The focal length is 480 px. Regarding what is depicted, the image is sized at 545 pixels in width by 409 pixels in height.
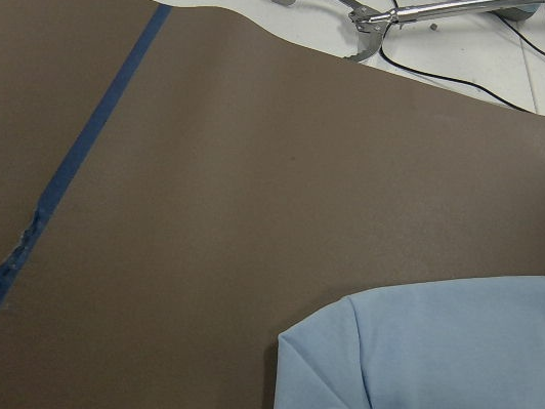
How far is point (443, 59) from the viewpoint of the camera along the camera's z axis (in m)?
0.585

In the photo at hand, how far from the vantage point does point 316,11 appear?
587 millimetres

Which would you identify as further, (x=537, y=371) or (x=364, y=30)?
(x=364, y=30)

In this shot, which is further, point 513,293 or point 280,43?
point 280,43

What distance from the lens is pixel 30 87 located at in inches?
11.57

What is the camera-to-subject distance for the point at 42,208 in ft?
0.821

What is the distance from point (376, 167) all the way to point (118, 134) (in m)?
0.164

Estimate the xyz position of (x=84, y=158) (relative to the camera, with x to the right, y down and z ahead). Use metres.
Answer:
(-0.106, -0.026, 0.273)

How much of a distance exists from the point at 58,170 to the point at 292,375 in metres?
0.166

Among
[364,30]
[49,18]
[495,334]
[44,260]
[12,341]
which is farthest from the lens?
[364,30]

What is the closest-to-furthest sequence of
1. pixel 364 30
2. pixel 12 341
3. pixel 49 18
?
pixel 12 341, pixel 49 18, pixel 364 30

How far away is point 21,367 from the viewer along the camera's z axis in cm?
20.6

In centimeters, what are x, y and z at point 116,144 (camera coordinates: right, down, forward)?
(-9.2, -3.6, 28.3)

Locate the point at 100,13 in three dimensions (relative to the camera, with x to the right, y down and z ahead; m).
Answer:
(-0.124, -0.138, 0.346)

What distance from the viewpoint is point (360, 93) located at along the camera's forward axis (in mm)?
353

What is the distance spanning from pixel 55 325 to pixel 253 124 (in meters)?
0.167

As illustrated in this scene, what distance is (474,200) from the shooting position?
315 millimetres

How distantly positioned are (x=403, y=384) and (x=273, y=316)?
0.236 ft

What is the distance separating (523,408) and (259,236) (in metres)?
0.162

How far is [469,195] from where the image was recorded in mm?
317

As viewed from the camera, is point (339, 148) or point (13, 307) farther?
point (339, 148)

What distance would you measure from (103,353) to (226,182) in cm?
11.4

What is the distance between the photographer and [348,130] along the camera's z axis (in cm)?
32.8
